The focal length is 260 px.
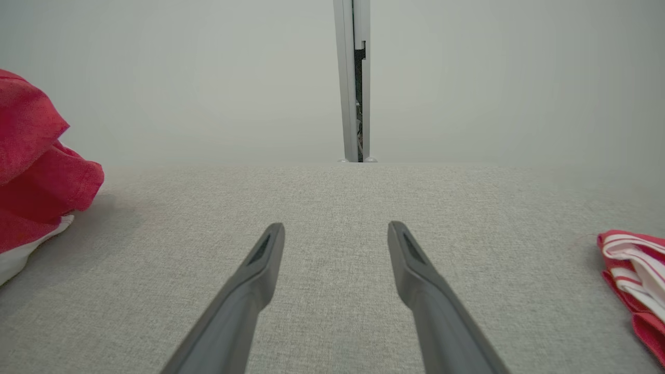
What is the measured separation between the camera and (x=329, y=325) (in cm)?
16.6

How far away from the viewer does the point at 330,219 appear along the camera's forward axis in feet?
0.836

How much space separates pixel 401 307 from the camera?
172 mm

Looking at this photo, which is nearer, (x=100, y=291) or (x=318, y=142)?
(x=100, y=291)

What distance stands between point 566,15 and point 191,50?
2.513 ft

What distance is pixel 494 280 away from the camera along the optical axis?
184 mm

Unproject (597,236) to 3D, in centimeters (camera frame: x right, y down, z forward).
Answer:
(23.3, 2.6, 21.4)

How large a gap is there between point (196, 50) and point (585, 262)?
0.752 meters

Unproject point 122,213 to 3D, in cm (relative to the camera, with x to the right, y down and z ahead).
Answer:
(-24.7, 0.9, 30.0)

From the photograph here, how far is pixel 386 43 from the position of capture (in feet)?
1.748

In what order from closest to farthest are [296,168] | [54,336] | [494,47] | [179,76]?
[54,336]
[296,168]
[494,47]
[179,76]

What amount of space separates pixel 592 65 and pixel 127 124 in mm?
1118

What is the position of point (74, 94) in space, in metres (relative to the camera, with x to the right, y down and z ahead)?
(-0.711, -0.309, 0.684)

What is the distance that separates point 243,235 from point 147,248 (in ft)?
0.299

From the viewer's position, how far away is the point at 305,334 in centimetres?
16.2

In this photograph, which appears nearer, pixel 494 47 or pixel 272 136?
pixel 494 47

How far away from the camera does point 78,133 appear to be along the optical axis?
75.8 centimetres

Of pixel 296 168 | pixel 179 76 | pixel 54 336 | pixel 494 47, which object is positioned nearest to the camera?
pixel 54 336

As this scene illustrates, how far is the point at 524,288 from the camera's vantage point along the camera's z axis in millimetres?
178

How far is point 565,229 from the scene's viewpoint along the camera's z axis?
0.731 ft

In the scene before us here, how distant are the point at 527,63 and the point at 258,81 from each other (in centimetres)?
57.4

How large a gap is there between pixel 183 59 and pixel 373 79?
44.5 centimetres

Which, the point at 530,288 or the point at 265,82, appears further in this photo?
the point at 265,82
